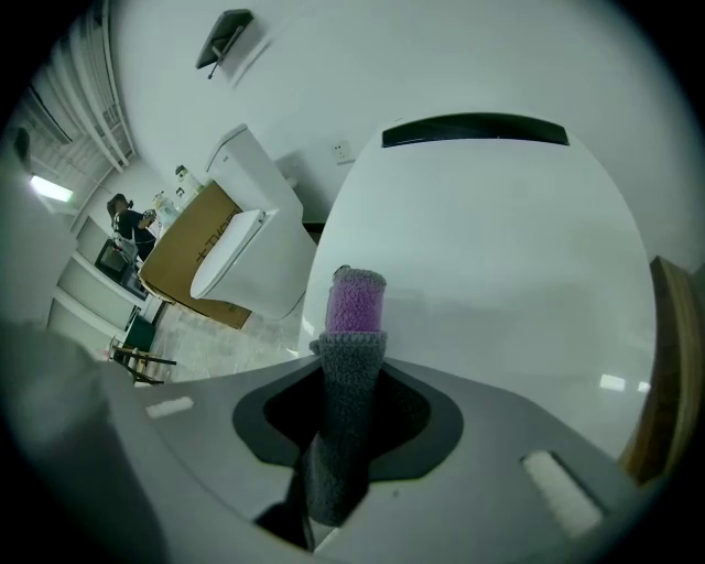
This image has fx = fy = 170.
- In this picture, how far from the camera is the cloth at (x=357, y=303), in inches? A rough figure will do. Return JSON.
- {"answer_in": 3}
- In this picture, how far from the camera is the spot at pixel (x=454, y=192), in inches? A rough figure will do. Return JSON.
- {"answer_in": 6}
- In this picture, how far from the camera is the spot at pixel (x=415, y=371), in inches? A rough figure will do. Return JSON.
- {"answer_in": 3}
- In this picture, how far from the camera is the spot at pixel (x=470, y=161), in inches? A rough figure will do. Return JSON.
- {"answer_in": 6}
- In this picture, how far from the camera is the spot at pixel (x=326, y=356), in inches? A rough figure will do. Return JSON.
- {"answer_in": 3}
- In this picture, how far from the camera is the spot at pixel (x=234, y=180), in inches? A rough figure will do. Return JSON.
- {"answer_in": 21}
